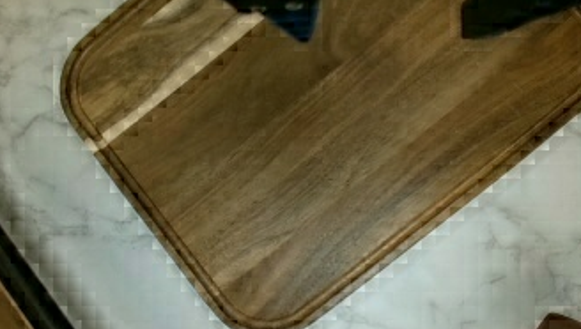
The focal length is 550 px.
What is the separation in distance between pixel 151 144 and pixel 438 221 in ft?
0.806

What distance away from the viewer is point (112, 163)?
467 mm

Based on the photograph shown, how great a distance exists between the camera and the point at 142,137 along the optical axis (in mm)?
464

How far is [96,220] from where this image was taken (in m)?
0.472

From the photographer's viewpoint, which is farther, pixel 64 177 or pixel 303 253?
pixel 64 177

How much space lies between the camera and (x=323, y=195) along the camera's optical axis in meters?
0.445

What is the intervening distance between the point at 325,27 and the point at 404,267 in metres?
0.211

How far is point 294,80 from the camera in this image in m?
0.458

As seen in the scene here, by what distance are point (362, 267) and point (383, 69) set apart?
0.163 meters

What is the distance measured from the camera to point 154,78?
469 millimetres

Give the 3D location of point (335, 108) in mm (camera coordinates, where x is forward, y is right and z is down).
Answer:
(453, 37, -46)

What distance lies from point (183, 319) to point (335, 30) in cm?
27.4

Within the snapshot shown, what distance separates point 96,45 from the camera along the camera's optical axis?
0.479 m

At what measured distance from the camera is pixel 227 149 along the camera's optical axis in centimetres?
45.6

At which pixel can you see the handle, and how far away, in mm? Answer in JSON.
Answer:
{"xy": [4, 250], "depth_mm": 385}

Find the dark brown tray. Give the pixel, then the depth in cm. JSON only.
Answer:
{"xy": [340, 170], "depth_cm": 44.6}

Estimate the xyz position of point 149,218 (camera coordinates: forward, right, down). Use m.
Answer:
(0.455, -0.118, 0.045)
